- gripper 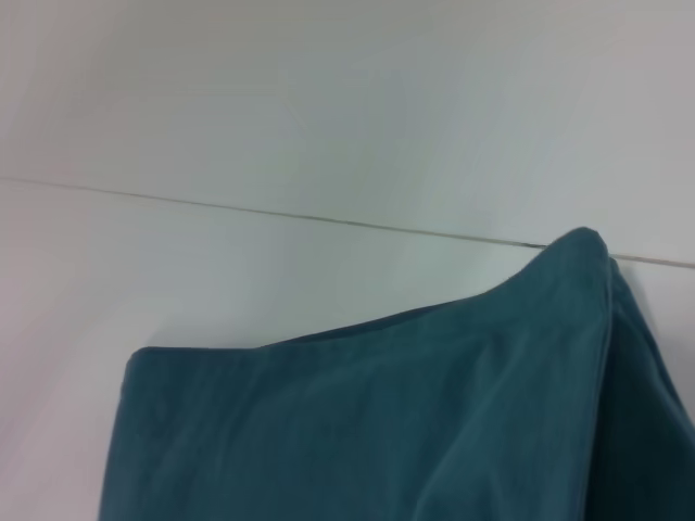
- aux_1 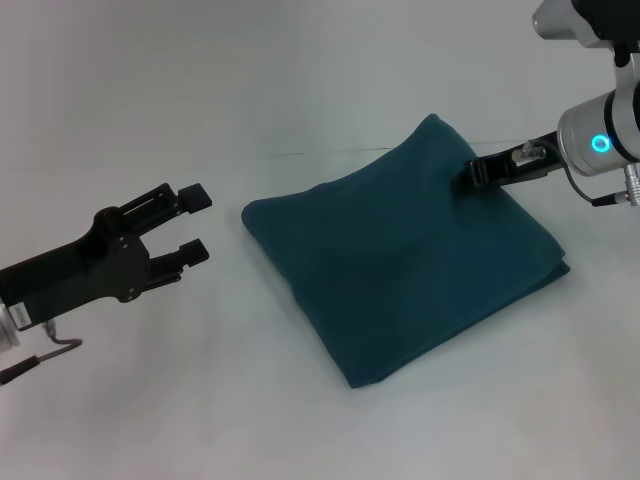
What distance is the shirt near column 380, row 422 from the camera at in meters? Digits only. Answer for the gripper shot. 0.319
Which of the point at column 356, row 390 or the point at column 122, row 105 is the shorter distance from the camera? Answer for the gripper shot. point at column 356, row 390
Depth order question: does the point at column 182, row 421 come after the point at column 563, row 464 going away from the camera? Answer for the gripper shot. Yes.
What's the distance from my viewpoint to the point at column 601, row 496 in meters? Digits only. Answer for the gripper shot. 0.272
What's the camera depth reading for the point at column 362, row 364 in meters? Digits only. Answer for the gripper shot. 0.340
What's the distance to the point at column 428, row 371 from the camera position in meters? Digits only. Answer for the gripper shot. 0.326
